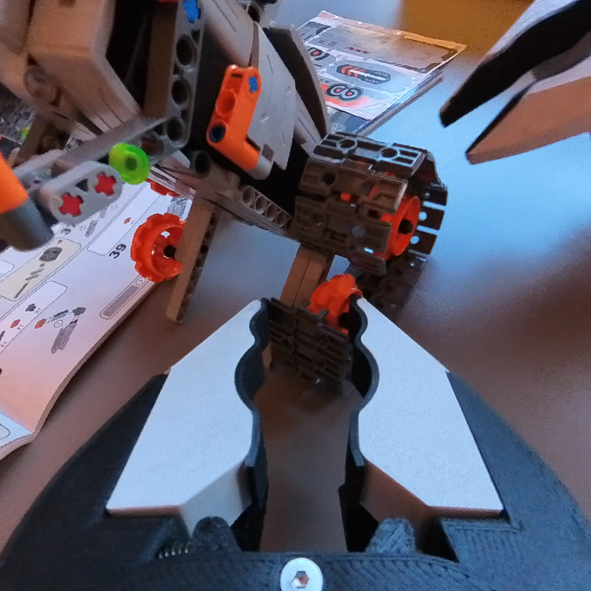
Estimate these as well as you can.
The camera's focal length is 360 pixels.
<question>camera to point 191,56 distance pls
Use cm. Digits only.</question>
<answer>9.2</answer>
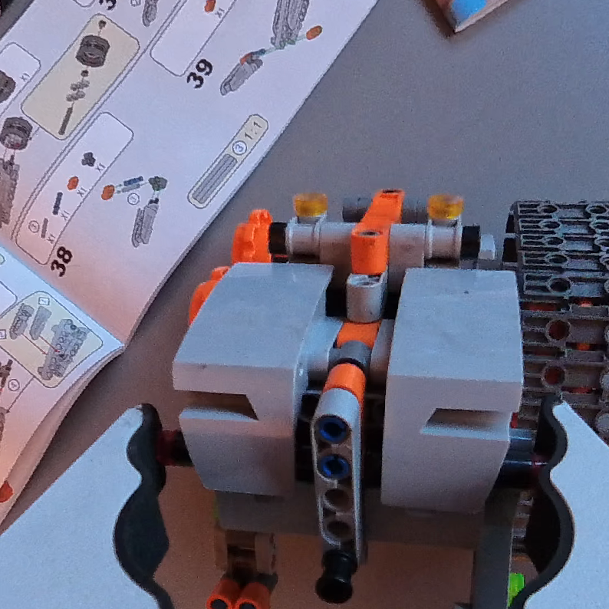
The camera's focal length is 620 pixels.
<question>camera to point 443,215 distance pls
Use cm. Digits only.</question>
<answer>14.4</answer>
